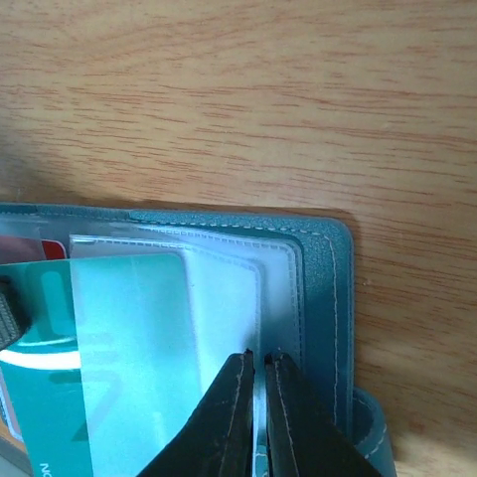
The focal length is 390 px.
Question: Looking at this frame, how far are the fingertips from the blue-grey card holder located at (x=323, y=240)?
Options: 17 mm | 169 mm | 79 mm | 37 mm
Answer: 37 mm

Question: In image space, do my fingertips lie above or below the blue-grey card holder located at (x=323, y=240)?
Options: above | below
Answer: below

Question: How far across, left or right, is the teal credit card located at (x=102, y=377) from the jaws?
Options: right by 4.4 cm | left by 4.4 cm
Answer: left by 4.4 cm

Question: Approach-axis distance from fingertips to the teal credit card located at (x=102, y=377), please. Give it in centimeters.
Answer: 0.9 cm

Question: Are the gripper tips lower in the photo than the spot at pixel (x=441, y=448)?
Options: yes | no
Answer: no

